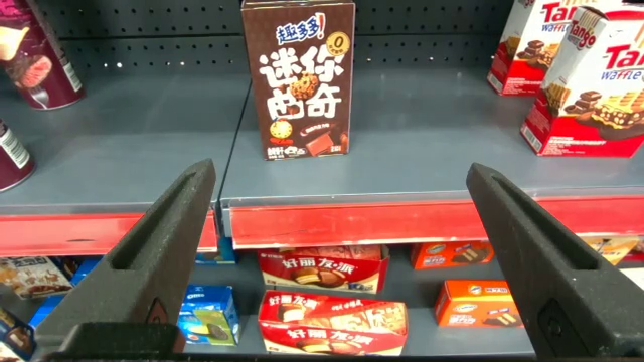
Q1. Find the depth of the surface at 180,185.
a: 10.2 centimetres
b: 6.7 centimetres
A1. a

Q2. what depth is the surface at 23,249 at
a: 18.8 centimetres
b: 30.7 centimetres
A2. b

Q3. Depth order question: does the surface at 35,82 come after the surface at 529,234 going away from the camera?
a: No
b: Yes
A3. b

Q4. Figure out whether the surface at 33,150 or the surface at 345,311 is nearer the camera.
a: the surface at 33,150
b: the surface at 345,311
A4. a

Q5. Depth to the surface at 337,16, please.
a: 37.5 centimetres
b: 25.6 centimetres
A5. b

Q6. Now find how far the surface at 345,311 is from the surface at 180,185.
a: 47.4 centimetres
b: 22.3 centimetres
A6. a

